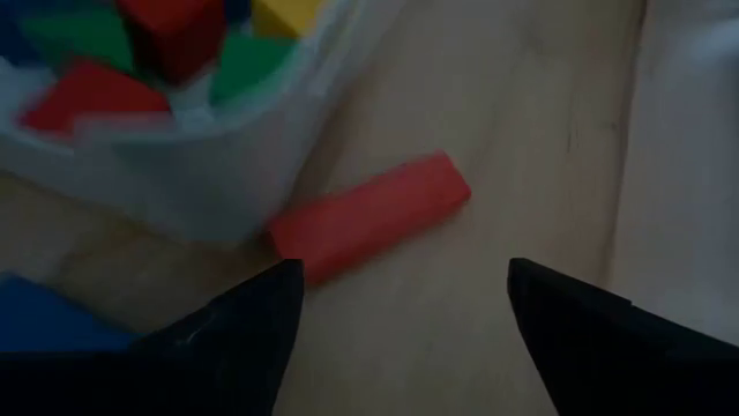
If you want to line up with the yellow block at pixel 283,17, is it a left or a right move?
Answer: The yellow block at pixel 283,17? left.
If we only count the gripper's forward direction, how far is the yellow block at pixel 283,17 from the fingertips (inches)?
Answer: 2.4 inches along the approach axis.
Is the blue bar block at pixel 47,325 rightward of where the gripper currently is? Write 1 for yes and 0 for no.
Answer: 0
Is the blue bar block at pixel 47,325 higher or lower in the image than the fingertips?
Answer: In the image, the blue bar block at pixel 47,325 appears lower than the fingertips.
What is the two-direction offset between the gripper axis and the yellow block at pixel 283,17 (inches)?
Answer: Move 1.7 inches to the left and 2.9 inches up.
